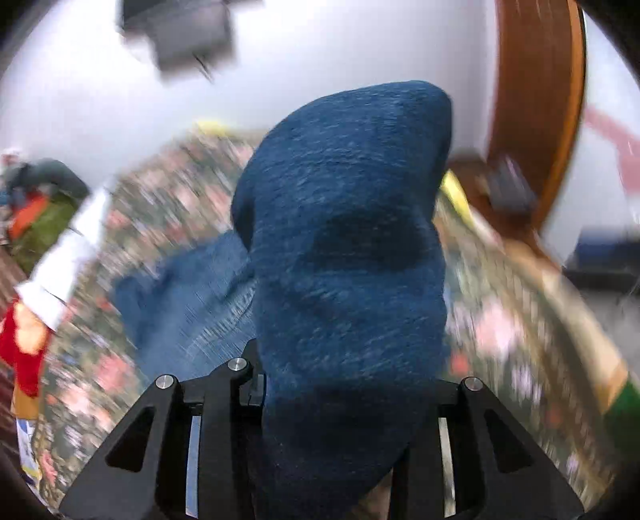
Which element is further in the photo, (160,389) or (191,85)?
(191,85)

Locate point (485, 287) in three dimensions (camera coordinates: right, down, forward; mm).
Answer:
(196, 36, 245)

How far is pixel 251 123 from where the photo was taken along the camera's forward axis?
1.198 metres

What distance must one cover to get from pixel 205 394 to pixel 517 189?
1664mm

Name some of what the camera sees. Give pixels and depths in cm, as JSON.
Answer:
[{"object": "denim garment", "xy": [344, 256], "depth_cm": 5.6}, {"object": "floral bedspread", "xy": [168, 223], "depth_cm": 43.4}]

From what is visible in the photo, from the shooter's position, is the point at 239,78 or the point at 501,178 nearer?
the point at 239,78

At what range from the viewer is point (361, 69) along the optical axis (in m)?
1.134

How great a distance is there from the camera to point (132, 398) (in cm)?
21.0

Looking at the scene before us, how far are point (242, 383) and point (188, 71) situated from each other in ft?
4.674

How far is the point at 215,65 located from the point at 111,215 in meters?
0.997

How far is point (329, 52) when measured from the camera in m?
1.013

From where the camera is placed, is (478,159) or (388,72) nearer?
(388,72)

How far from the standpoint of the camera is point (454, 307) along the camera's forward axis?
240 mm

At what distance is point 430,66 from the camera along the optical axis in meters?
1.173

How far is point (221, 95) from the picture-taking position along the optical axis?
1022 millimetres

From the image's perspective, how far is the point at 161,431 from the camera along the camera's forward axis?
4.2cm

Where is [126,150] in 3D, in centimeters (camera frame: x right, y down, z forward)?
(-112.1, -61.7, 98.4)

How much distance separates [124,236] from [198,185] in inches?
8.07
